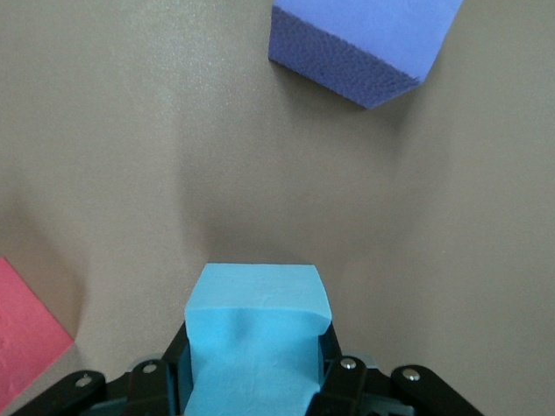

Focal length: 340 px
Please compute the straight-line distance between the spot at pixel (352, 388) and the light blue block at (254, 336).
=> 4 cm
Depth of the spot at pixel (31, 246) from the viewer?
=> 18 cm
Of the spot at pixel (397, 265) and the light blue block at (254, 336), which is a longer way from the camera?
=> the spot at pixel (397, 265)
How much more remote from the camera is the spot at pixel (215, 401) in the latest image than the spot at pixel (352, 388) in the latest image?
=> 3 cm
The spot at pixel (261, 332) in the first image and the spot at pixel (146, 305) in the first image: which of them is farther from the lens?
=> the spot at pixel (146, 305) in the first image
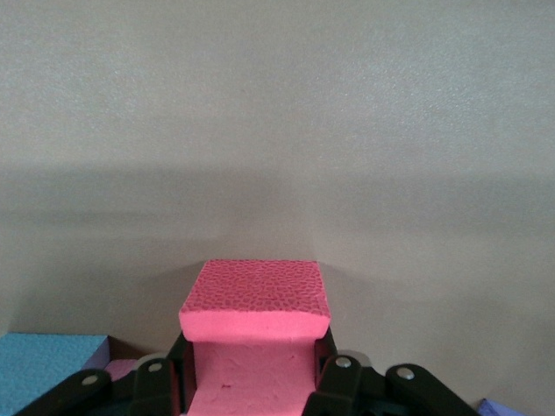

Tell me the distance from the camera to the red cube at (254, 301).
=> 13 cm
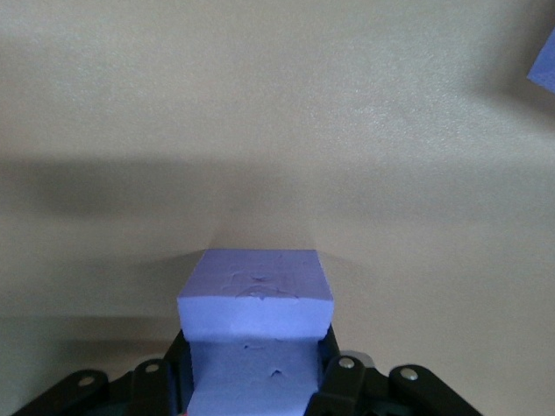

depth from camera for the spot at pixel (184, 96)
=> 17 cm
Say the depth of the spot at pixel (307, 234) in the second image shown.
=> 18 cm
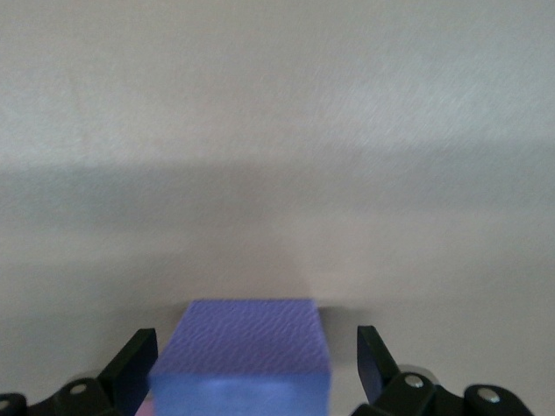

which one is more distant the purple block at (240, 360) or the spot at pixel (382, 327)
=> the spot at pixel (382, 327)
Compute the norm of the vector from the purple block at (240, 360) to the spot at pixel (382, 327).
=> 8 cm
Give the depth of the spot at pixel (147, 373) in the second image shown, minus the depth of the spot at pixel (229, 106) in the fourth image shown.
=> -4 cm
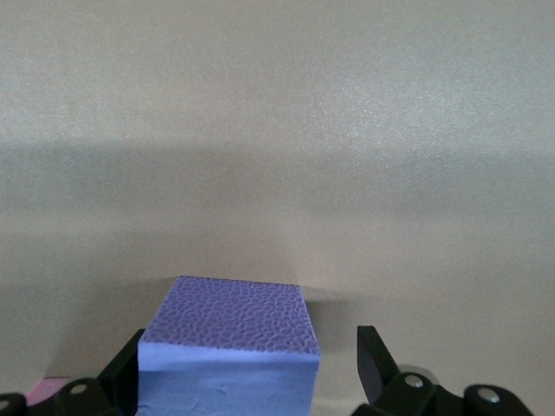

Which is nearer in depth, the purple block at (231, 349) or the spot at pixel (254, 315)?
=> the purple block at (231, 349)
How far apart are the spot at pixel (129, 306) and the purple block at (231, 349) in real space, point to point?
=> 8 cm
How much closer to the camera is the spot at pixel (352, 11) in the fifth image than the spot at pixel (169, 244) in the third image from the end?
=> 3 cm
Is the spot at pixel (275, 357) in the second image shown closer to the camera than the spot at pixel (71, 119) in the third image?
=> yes
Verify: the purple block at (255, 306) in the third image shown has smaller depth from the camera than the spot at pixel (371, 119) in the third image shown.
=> yes
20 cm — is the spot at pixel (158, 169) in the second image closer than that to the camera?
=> yes
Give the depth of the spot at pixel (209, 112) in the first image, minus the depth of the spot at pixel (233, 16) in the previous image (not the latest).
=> 3 cm
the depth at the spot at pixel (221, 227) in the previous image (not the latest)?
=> 16 cm
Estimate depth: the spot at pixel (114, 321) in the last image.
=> 17 cm
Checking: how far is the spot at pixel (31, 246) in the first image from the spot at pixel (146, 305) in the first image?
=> 7 cm
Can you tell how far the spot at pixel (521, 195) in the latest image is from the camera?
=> 17 cm
